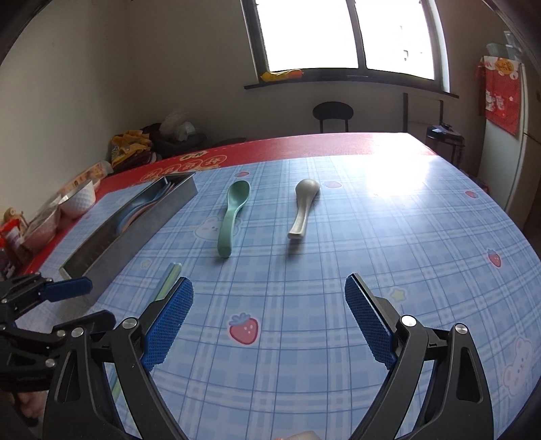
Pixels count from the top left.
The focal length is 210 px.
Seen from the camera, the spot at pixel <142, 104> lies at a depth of 114.0 cm.
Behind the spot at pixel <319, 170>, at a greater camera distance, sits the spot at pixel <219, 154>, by 19.4 cm.
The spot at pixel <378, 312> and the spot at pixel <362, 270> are 11.6 cm apart.
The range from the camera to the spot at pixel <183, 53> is 95.1 cm.
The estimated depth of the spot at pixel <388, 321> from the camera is 6.7 cm.
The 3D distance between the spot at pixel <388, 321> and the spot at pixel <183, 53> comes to 157.9 cm.
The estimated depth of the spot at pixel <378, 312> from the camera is 7.4 cm.
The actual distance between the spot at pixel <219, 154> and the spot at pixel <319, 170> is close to 31.8 cm.
